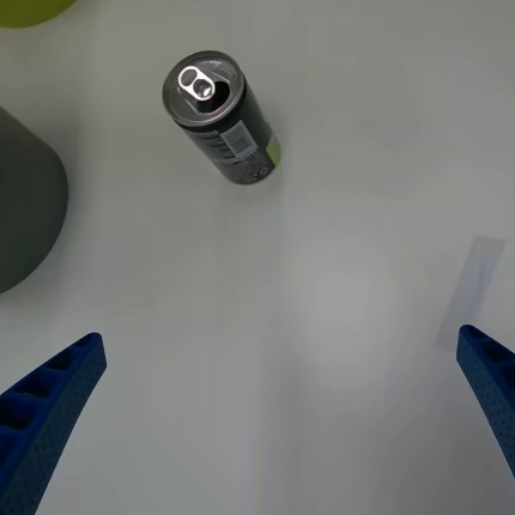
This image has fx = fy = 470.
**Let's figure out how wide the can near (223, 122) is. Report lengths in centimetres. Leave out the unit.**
4.8

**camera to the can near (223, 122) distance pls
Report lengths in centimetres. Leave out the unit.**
28.5

